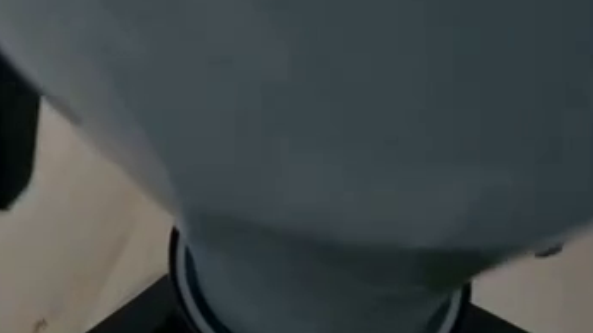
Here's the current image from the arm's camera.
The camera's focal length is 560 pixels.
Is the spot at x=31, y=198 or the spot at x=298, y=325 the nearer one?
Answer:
the spot at x=298, y=325
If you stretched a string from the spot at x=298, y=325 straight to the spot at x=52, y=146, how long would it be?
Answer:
23.0 cm
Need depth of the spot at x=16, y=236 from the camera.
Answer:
21.3 cm
